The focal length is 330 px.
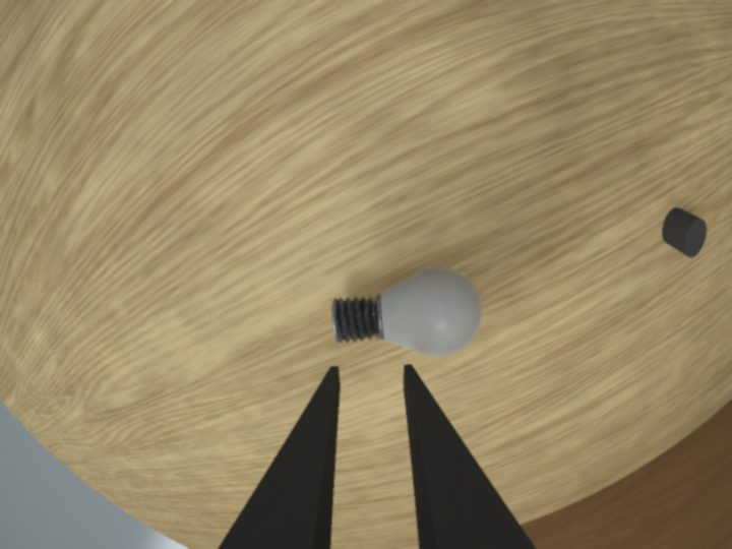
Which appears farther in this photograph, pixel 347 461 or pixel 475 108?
pixel 347 461

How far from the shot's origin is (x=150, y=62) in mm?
133

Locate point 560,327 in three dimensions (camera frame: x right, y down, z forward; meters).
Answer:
(0.144, 0.039, 0.210)

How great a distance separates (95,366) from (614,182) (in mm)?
471

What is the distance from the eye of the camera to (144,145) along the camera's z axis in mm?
156

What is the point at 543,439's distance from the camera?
0.904 ft

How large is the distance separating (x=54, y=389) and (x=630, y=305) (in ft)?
2.148

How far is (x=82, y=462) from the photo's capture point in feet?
1.261

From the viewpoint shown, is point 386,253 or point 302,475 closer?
point 302,475

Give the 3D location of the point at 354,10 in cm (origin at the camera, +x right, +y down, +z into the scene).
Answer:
(-0.6, -13.2, 12.6)

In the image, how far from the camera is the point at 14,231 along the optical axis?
0.585 feet

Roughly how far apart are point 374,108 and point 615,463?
0.544m

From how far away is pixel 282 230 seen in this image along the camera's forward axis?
181 millimetres

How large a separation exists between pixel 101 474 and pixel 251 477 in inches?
16.16

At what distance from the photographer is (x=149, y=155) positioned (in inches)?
6.24

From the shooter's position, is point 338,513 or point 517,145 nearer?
point 517,145

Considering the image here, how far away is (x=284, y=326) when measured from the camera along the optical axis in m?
0.211

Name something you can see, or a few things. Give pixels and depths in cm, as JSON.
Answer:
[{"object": "cylinder", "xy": [684, 232], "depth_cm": 14.8}, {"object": "bulb", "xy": [415, 313], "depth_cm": 15.6}]
